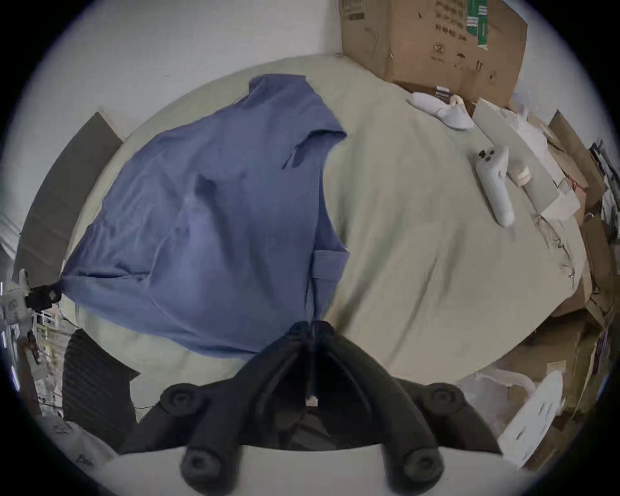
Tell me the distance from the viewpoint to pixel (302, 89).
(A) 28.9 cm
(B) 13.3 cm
A
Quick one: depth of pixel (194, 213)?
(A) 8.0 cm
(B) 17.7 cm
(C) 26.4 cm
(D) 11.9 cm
B
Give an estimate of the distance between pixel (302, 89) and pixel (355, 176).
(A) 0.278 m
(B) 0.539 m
A
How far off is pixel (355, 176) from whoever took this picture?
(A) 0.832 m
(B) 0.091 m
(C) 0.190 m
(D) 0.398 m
C
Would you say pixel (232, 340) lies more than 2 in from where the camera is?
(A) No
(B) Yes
B
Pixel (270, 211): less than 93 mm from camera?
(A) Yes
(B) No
B
